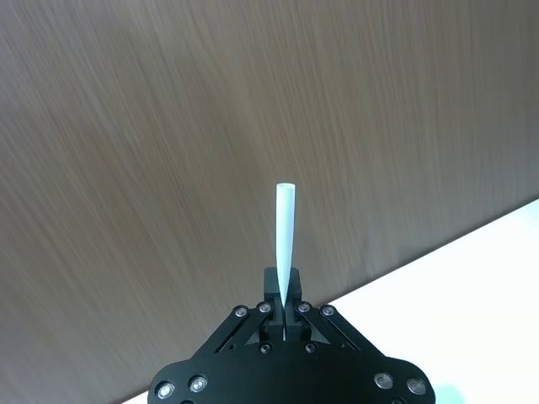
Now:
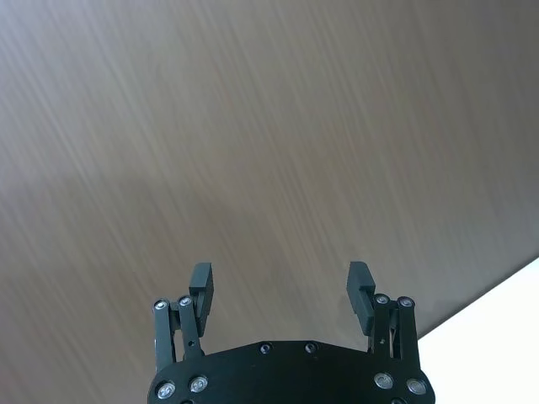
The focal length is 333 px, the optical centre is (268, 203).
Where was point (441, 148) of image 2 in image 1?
[469, 61]
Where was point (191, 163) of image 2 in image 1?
[176, 40]
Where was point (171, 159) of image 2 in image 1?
[150, 31]
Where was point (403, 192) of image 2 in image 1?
[419, 108]
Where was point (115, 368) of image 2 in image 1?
[83, 274]
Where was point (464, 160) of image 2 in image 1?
[490, 78]
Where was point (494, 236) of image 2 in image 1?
[503, 169]
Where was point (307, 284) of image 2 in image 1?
[301, 201]
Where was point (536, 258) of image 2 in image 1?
[538, 197]
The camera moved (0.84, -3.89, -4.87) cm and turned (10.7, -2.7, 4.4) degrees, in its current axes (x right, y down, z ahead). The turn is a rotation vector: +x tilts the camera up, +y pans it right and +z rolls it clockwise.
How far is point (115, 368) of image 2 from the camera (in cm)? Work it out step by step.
In image 1: (83, 274)
Lens distortion: small
Without the rotation = (83, 274) rotated by (-10.7, 2.7, -4.4) degrees = (101, 354)
Disparity in x = 101 - 115 = -14 px
Pixels from centre = 101 - 268 = -167 px
Depth = (focal length · move right - pixels from centre · move ahead) / disparity = (333 · 0.84 - (-167) · (-4.87)) / (-14) = (279.72 - 813.29) / (-14) = -533.57 / (-14) = 38.1 cm
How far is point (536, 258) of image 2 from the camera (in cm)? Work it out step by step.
In image 1: (538, 197)
Lens distortion: small
Without the rotation = (538, 197) rotated by (-10.7, 2.7, -4.4) degrees = (569, 238)
Disparity in x = 569 - 536 = 33 px
Pixels from centre = 569 - 268 = 301 px
Depth = (focal length · move right - pixels from centre · move ahead) / disparity = (333 · 0.84 - 301 · (-4.87)) / 33 = (279.72 - (-1465.87)) / 33 = 1745.59 / 33 = 52.9 cm
